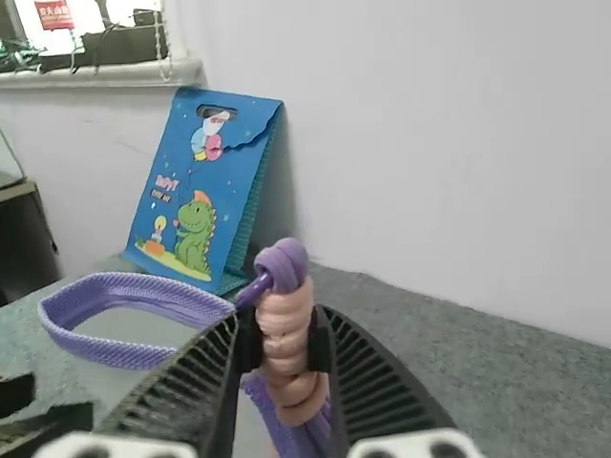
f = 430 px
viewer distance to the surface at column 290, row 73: 49.6 cm.
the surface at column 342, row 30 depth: 43.8 cm.
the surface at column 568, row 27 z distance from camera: 33.0 cm.
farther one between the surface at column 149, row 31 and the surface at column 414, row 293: The surface at column 149, row 31.
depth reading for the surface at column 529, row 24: 34.4 cm.
